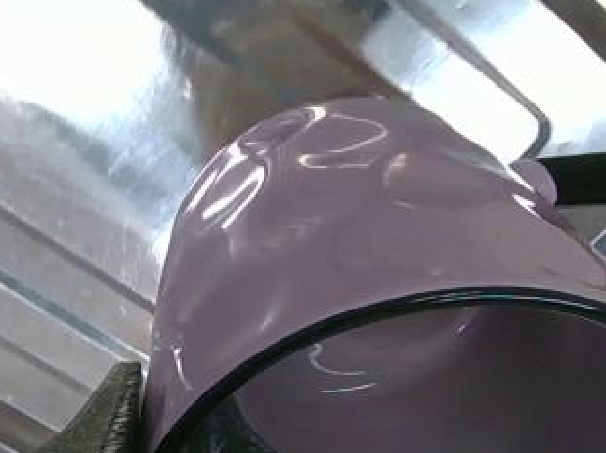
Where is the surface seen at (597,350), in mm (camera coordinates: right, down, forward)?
(52, 22, 141)

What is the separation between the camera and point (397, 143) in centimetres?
13.5

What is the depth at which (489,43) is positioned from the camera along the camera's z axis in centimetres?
23.6

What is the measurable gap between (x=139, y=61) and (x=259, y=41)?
3.6 centimetres

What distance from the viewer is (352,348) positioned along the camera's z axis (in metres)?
0.186

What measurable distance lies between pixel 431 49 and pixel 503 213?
129 mm

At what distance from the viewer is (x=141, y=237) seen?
0.821ft

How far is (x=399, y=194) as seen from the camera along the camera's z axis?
0.119m

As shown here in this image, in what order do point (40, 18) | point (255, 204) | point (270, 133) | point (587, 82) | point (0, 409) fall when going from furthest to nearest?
point (0, 409)
point (587, 82)
point (40, 18)
point (270, 133)
point (255, 204)

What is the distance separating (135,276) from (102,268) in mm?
12

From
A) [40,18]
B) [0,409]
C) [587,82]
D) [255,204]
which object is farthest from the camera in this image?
[0,409]

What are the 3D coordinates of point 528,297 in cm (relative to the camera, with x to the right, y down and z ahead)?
(2.7, 0.9, 9.7)

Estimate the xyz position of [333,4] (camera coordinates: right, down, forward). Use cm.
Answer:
(0.8, -6.5, 22.6)

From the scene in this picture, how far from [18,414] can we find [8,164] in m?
0.099

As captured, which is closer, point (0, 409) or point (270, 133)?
point (270, 133)

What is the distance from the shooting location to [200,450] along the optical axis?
96 mm

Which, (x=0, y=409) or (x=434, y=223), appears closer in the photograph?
(x=434, y=223)

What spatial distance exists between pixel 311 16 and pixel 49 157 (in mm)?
92

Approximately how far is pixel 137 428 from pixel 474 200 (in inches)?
2.41

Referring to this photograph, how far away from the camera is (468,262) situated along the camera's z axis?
0.333ft

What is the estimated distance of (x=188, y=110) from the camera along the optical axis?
0.769ft

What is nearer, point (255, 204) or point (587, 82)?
point (255, 204)

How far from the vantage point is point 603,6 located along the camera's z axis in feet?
0.749
